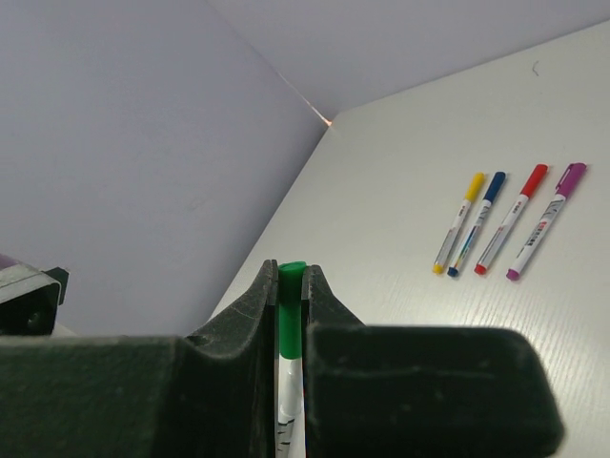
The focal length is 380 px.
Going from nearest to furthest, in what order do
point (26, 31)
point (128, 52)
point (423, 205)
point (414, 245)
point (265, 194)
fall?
point (414, 245), point (423, 205), point (26, 31), point (128, 52), point (265, 194)

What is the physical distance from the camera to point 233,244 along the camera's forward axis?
83.8 cm

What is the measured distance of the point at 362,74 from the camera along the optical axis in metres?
0.774

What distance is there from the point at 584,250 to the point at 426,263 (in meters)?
0.160

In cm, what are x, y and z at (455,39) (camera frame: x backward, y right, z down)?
(-60.3, 23.2, -30.3)

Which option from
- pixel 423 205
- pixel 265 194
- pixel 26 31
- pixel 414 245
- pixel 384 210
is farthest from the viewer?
pixel 265 194

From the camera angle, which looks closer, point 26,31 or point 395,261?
point 395,261

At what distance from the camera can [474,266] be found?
40.1 centimetres

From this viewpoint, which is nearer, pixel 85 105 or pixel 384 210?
pixel 384 210

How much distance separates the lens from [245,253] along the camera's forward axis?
855 millimetres

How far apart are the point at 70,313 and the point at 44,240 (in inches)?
5.30

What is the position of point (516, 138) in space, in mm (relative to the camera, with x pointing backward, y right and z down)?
(-467, 256, -110)

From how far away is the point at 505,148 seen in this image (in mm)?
470

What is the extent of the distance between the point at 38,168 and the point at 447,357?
0.769 metres

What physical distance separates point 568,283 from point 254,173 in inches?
26.48

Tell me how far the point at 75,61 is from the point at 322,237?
53.7 cm

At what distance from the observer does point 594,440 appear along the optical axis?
25.3 cm

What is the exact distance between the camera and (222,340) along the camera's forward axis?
0.077m

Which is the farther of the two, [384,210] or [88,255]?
[88,255]

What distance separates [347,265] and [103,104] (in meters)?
0.537

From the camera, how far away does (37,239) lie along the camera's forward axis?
0.630 metres

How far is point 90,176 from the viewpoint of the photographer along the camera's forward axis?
26.55 inches

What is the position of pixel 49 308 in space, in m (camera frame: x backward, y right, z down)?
(-0.193, -0.137, 0.043)
